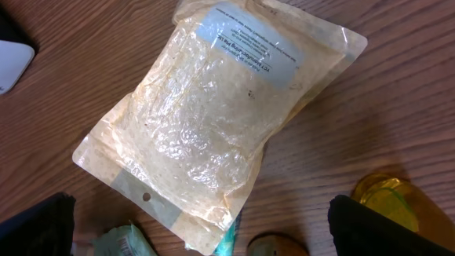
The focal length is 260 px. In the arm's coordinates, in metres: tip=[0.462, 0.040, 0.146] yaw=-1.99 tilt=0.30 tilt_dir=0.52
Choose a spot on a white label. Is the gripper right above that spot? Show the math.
White label: pixel (237, 33)
Going straight down, the gripper lands at: (243, 124)
Error right in the picture ≈ -0.006 m
Error up in the picture ≈ 0.068 m
Picture right, in the arm's axes = (cos(yaw), sin(yaw)) = (cos(-1.99), sin(-1.99)) = (-0.407, -0.913)
Picture up, in the arm's axes = (-sin(yaw), cos(yaw)) = (0.913, -0.407)
Move = error right × picture right + error up × picture up = -0.006 × (-0.407, -0.913) + 0.068 × (0.913, -0.407) = (0.065, -0.022) m
New position = tip + move = (0.462, 0.040) + (0.065, -0.022) = (0.527, 0.018) m
Length of the move = √(0.065² + (-0.022)²) = 0.069 m
Lined up (within 0.02 m)? 0.069 ≥ 0.02, so no
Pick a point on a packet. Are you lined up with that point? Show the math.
Packet: pixel (252, 56)
Going straight down, the gripper lands at: (243, 124)
Error right in the picture ≈ 0.005 m
Error up in the picture ≈ 0.052 m
Picture right, in the arm's axes = (cos(yaw), sin(yaw)) = (cos(-1.99), sin(-1.99)) = (-0.407, -0.913)
Picture up, in the arm's axes = (-sin(yaw), cos(yaw)) = (0.913, -0.407)
Move = error right × picture right + error up × picture up = 0.005 × (-0.407, -0.913) + 0.052 × (0.913, -0.407) = (0.045, -0.026) m
New position = tip + move = (0.462, 0.040) + (0.045, -0.026) = (0.507, 0.014) m
Length of the move = √(0.045² + (-0.026)²) = 0.052 m
Lined up (within 0.02 m)? 0.052 ≥ 0.02, so no
